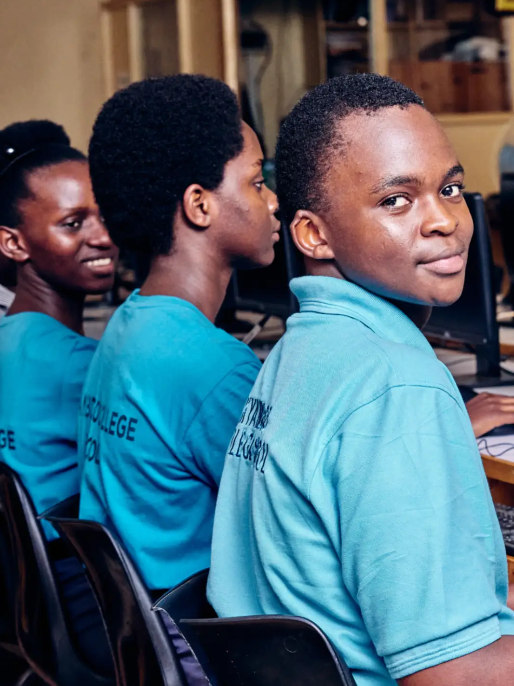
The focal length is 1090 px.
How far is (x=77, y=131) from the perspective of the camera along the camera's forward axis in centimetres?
690

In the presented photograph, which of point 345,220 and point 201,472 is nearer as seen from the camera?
point 345,220

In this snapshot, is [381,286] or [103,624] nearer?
[381,286]

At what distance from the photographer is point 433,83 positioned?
6832 millimetres

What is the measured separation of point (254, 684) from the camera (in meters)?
1.03

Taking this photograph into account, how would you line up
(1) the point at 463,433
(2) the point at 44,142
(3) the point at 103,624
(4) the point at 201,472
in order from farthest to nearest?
1. (2) the point at 44,142
2. (3) the point at 103,624
3. (4) the point at 201,472
4. (1) the point at 463,433

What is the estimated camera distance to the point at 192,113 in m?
1.74

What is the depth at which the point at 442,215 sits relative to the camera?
115 centimetres

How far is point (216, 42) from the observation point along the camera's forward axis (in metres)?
6.27

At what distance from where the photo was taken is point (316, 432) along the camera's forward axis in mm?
1006

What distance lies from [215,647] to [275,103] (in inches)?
251

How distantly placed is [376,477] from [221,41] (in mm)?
5540

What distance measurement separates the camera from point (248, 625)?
38.7 inches

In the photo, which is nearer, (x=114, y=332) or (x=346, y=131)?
(x=346, y=131)

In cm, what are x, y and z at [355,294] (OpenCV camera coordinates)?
(10, -5, 112)

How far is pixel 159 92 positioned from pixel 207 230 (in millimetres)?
241

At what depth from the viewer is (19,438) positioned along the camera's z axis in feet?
6.68

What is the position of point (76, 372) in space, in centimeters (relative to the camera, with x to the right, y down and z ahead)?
(-34, 6, 205)

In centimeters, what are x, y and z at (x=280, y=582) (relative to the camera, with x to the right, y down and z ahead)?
(2, 24, 107)

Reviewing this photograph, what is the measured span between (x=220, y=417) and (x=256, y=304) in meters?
2.16

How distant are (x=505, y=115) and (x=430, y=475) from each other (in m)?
6.25

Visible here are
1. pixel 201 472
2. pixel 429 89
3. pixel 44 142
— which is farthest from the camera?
pixel 429 89

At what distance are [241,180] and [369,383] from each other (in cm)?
84
